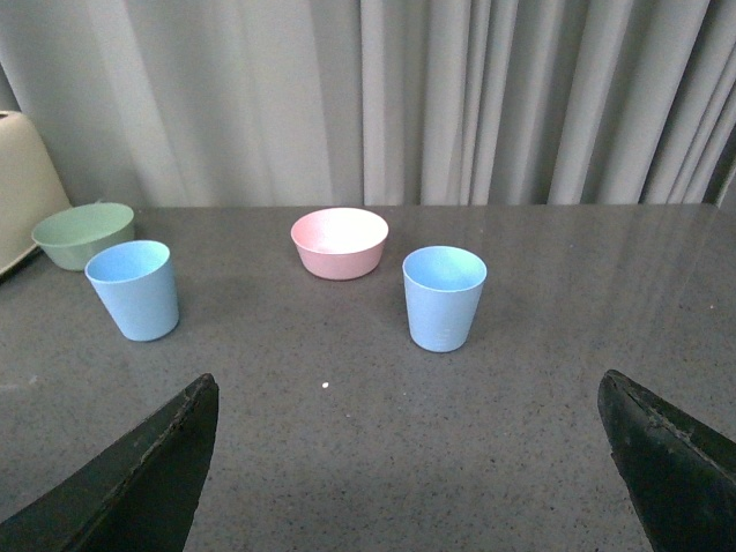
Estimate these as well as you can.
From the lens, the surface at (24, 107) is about 659 millimeters away.
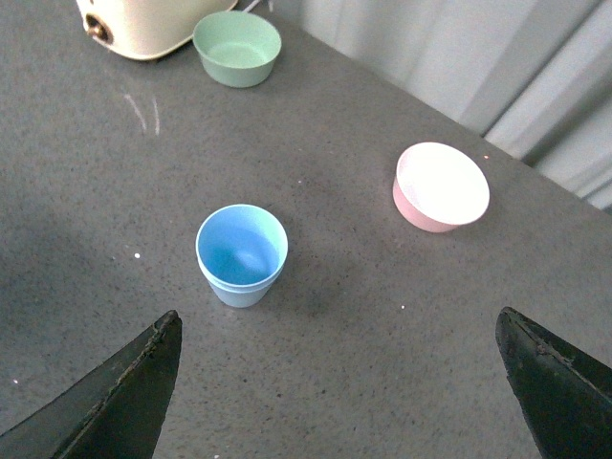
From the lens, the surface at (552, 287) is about 474 millimeters away.
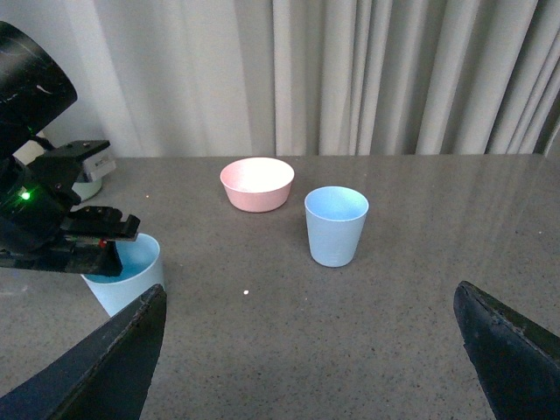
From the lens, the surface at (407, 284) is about 418 millimeters away.
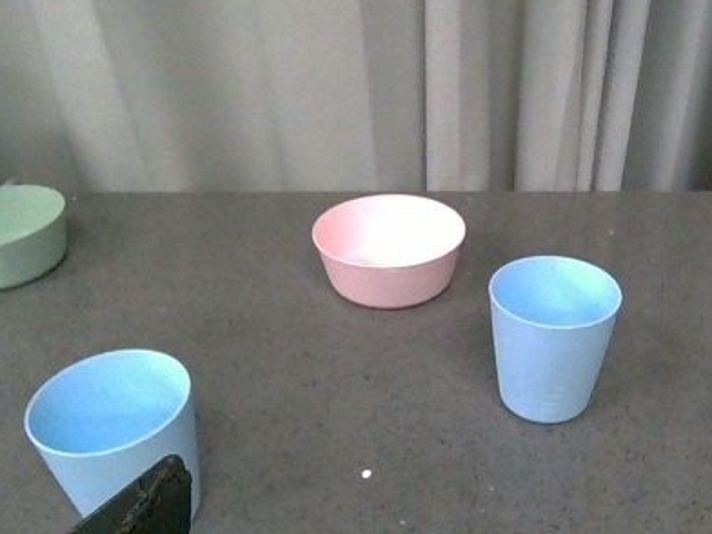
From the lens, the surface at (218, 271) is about 615 millimeters away.
